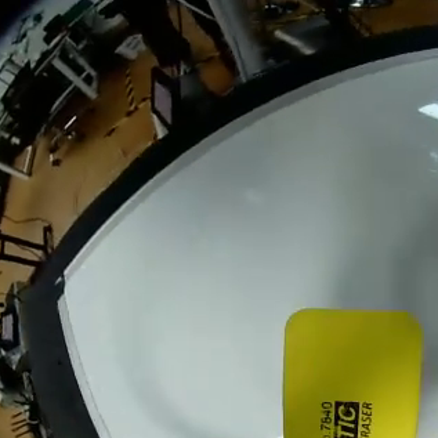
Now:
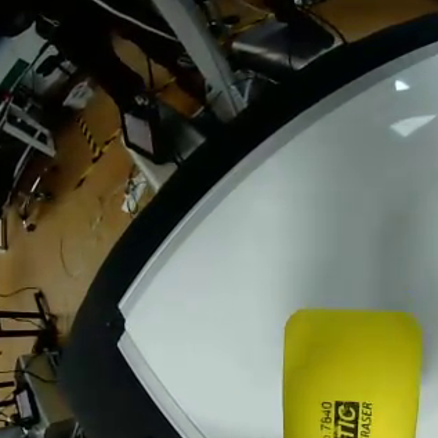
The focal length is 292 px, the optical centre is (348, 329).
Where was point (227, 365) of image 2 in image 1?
[112, 342]
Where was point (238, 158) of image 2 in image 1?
[164, 165]
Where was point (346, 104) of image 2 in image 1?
[261, 119]
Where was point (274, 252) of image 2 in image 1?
[157, 257]
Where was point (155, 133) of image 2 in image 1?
[175, 105]
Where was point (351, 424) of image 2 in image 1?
moved
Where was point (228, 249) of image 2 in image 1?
[132, 247]
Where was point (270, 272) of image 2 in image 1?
[150, 274]
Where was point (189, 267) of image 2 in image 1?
[108, 255]
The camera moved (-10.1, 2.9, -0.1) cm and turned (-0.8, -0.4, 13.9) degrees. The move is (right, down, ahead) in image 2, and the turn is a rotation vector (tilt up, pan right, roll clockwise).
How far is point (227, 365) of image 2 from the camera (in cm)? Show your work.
Match in image 1: (112, 342)
Lens distortion: too large to triangulate
Depth by eye: about 18.0 cm
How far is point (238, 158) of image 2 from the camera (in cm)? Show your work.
Match in image 1: (164, 165)
Lens distortion: too large to triangulate
Depth by eye: about 18.1 cm
